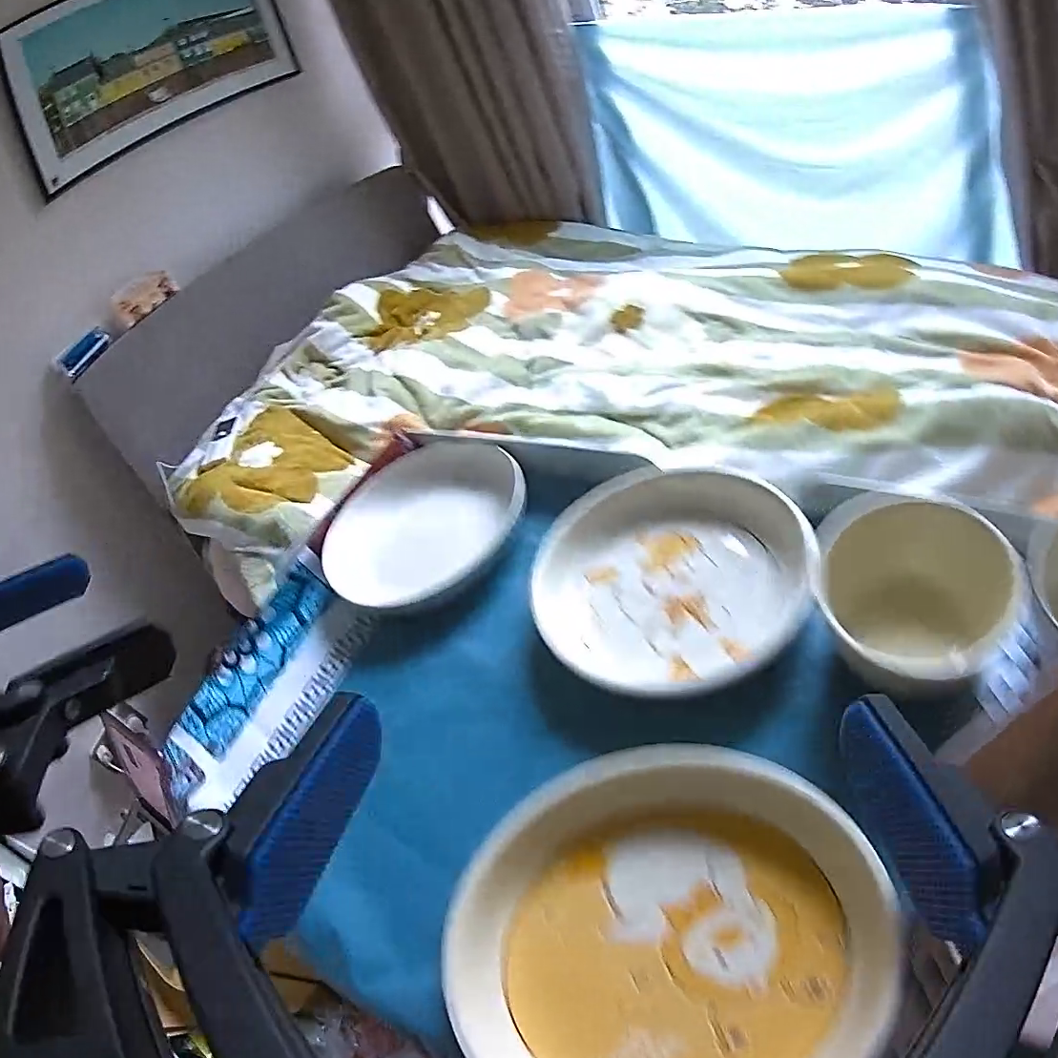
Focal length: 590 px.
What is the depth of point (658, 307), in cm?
100.9
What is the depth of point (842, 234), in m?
1.237
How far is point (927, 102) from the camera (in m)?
0.907
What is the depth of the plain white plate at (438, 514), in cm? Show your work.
Physical size ≈ 18.0 cm
Edges: (336, 593), (513, 458)
Size in pixels = √((513 - 336)² + (593 - 458)²) = 223 px
Distance = focal length · physical size / size in pixels = 590 · 18.0 / 223 = 47.6 cm
